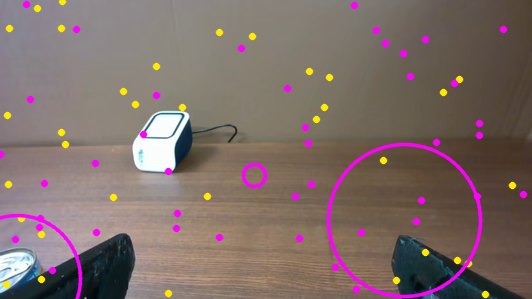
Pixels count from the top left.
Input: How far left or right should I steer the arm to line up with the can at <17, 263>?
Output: left by 272 millimeters
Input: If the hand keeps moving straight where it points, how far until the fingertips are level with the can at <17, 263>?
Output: approximately 141 millimeters
